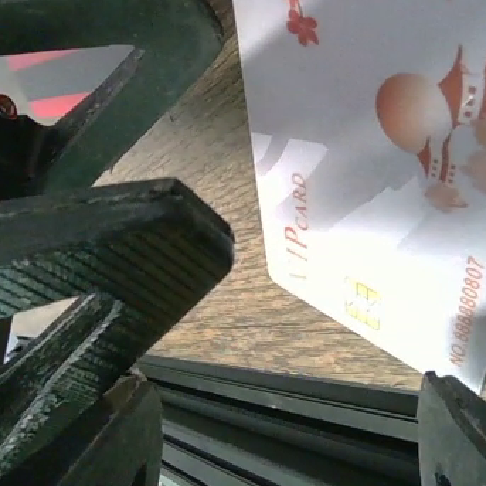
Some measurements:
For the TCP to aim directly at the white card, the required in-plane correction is 1 centimeter right and 6 centimeters up.
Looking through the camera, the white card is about 7 centimeters away.
